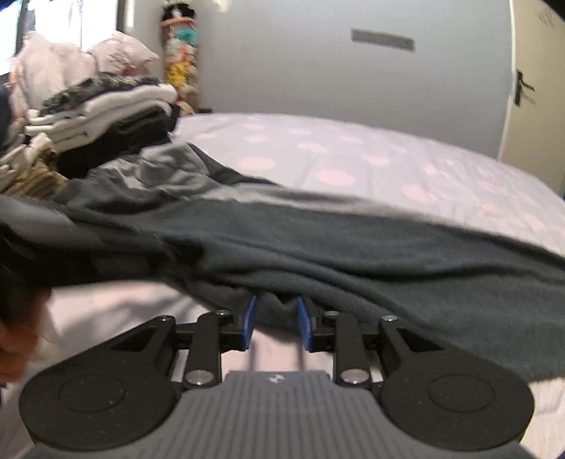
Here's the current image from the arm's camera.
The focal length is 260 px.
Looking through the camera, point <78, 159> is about 16.4 inches away.
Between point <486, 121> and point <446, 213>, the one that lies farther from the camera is point <486, 121>.
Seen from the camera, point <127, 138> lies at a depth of 17.4 inches.
